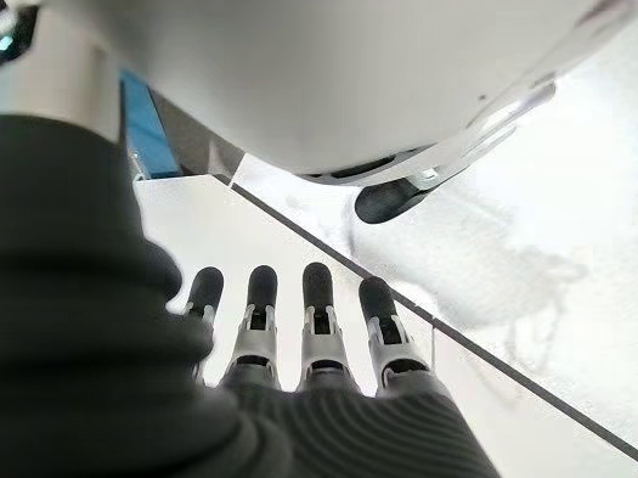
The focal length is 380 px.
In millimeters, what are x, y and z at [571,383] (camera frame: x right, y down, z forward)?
(337, 191, 593)

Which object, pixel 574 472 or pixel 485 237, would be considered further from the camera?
pixel 485 237

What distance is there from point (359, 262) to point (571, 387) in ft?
1.05

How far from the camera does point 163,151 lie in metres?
0.47

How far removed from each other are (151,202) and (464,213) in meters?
0.43

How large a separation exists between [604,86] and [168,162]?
557mm

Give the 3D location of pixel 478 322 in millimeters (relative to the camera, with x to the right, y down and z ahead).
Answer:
(226, 118, 604)

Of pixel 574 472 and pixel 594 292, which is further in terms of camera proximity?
pixel 594 292

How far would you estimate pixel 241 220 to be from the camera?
492mm

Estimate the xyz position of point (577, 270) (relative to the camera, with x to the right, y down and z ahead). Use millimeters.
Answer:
(336, 38, 562)

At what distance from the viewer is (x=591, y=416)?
0.59 metres

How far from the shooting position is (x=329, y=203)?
2.018 feet

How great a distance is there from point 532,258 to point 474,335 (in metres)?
0.14

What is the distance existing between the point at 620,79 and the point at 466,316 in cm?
35.8

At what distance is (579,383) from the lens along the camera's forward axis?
0.59 m

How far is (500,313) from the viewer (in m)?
0.59

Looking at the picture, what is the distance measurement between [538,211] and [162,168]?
1.662 ft

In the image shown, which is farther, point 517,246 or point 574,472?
point 517,246

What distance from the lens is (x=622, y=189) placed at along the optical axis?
0.53m

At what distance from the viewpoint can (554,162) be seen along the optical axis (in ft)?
1.76

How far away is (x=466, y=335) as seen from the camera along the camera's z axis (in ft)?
2.00
